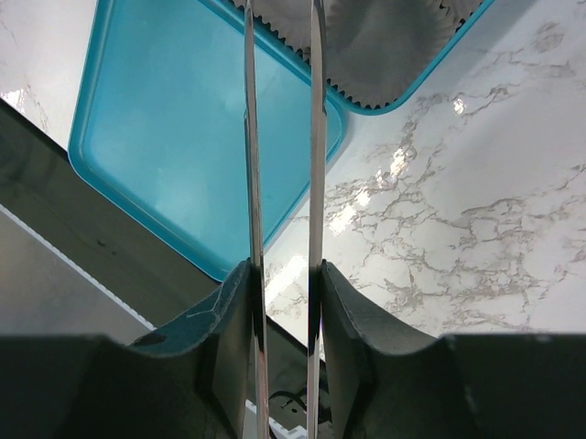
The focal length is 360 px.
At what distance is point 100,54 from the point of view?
0.26 m

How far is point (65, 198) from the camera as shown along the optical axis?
0.34 metres

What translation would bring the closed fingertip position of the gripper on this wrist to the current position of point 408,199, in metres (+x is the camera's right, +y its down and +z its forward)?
(0.080, -0.034, 0.088)

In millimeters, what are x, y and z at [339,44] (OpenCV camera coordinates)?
(26, -94, 190)

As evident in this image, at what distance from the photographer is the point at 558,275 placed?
0.23 metres

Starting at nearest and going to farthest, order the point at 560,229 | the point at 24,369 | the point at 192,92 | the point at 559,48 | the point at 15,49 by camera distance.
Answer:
1. the point at 24,369
2. the point at 559,48
3. the point at 560,229
4. the point at 192,92
5. the point at 15,49

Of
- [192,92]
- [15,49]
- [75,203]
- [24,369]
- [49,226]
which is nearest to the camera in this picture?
[24,369]

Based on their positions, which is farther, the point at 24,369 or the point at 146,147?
the point at 146,147

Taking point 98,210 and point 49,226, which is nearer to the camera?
point 98,210

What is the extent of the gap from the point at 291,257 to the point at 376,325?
209mm

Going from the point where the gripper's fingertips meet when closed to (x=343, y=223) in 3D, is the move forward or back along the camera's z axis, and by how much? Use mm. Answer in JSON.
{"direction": "forward", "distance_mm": 113}

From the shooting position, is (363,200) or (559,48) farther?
(363,200)

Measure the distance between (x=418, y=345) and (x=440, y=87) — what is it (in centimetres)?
17.7

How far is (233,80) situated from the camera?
0.24 m

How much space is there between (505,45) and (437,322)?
0.19 meters

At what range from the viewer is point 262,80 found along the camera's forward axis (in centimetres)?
23.3

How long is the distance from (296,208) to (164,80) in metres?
0.13

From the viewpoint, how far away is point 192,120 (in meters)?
0.26

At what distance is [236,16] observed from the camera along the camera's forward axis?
6.87 inches

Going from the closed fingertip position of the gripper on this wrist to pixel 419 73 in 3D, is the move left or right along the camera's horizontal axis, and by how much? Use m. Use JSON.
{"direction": "right", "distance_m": 0.063}

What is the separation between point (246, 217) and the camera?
28.9 centimetres

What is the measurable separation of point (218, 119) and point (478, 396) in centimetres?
25.2

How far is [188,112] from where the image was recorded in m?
0.26

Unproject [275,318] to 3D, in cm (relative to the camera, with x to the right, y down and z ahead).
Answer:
(-1.5, 9.1, 33.2)

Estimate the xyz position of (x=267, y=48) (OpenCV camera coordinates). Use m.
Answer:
(-0.014, -0.106, 0.219)

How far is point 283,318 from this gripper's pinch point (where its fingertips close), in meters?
0.19

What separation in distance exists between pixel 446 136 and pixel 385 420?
19.1 cm
